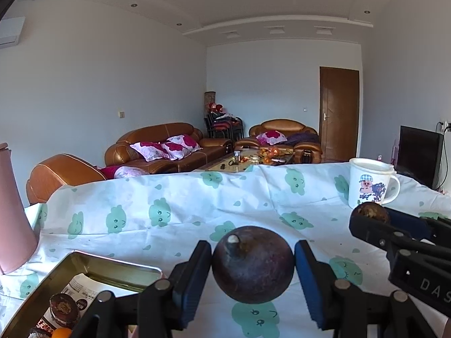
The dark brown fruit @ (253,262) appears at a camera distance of 10.1 cm.
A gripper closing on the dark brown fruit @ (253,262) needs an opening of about 4.6 cm.
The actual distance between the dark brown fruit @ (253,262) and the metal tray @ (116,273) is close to 18.7 cm.
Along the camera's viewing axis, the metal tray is 18.4 cm out.
